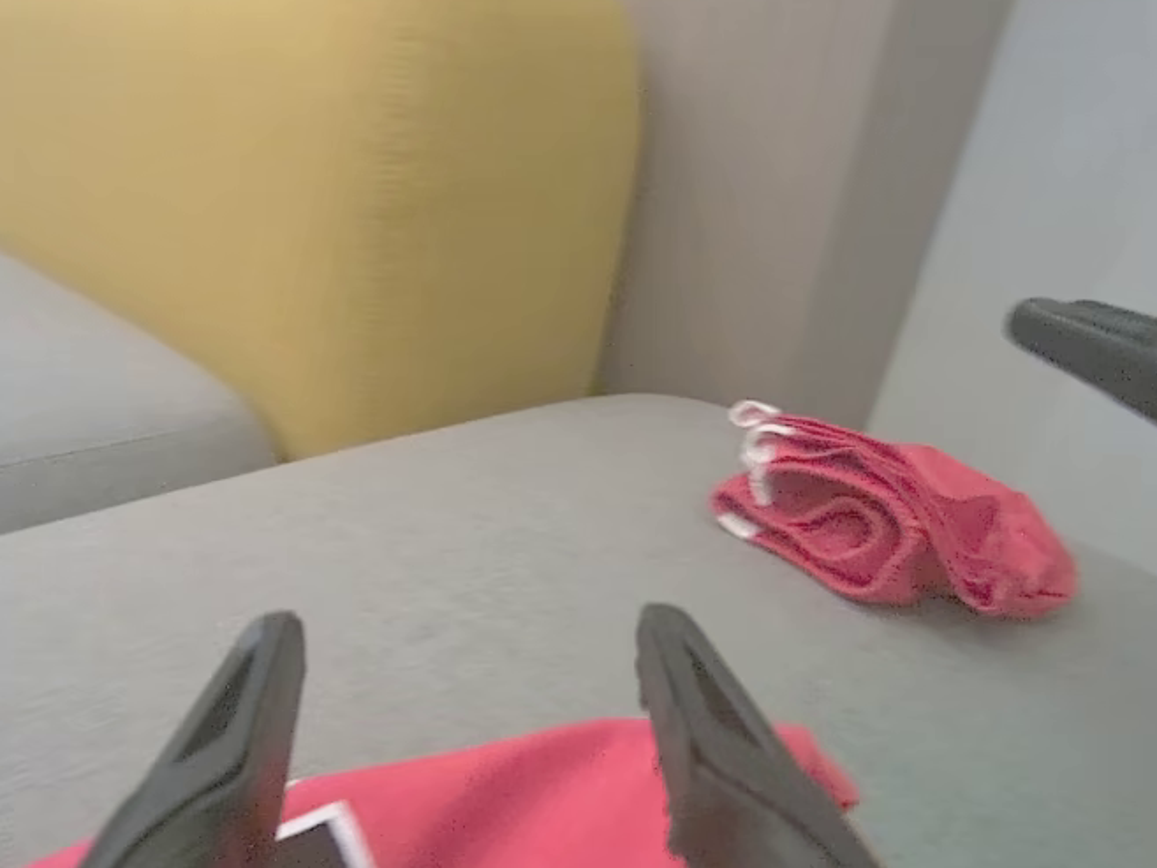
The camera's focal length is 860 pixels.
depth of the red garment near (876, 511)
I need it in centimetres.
40.1 centimetres.
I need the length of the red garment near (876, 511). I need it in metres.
0.174 metres.
